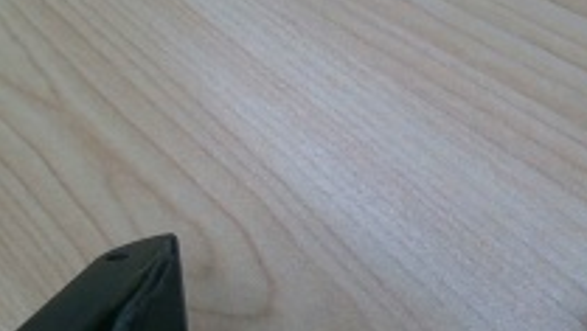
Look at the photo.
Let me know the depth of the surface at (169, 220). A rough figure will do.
approx. 5 in
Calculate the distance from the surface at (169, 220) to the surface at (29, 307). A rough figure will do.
approx. 1 in
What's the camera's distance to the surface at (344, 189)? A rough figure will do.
approx. 5 in
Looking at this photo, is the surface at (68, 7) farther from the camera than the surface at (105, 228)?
yep
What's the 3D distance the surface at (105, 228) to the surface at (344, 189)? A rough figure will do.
approx. 2 in
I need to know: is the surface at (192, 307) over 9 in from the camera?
nope
